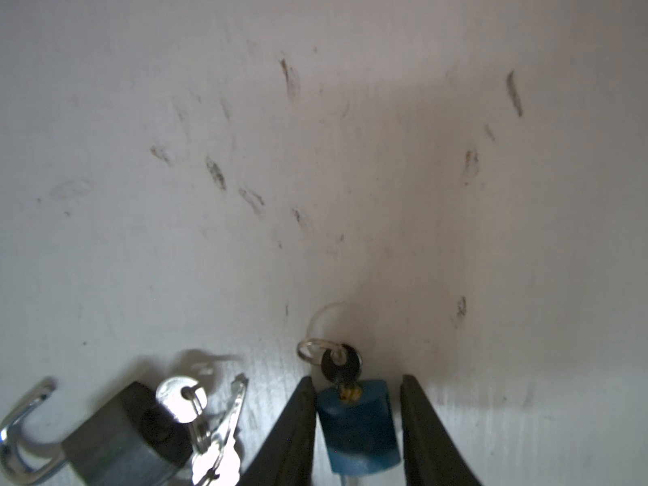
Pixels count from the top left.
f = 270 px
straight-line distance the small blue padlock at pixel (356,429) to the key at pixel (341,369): 1.7 centimetres
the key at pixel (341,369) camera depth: 9.6 centimetres
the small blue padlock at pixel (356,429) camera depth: 8.7 centimetres
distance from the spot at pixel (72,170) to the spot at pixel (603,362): 18.9 centimetres
